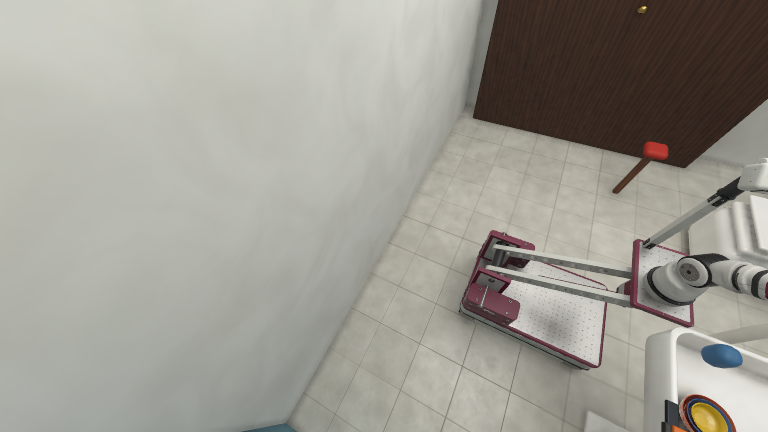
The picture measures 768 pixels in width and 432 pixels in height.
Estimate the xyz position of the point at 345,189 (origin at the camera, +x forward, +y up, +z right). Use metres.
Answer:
(1.332, 0.128, -0.186)

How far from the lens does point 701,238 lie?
196.1 cm

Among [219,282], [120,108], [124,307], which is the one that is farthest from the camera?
[219,282]

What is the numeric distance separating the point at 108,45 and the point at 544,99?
9.886ft

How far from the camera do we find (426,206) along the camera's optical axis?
2.496 meters

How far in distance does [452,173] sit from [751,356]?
2036mm

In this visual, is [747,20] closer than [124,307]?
No

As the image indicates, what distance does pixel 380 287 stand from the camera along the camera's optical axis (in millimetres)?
2117

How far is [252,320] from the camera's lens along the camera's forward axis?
3.401 ft

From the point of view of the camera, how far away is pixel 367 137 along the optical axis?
4.422 feet

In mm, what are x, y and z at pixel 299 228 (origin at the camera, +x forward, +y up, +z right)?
(1101, -50, -337)

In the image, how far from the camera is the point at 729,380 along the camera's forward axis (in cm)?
104.5

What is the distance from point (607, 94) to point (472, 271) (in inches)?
76.28

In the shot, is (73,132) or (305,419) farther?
(305,419)

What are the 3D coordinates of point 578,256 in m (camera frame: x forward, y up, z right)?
(2.125, -0.312, 1.497)

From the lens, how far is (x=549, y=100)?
2578mm

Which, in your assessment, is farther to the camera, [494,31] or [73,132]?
[494,31]

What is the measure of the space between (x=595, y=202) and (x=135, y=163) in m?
2.948

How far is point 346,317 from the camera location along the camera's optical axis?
79.26 inches

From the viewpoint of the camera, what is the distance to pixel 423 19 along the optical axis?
1447mm

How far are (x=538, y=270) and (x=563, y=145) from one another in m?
1.609

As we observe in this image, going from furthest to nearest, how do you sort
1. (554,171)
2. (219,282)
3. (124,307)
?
(554,171) > (219,282) > (124,307)

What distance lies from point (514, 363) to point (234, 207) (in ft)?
6.140
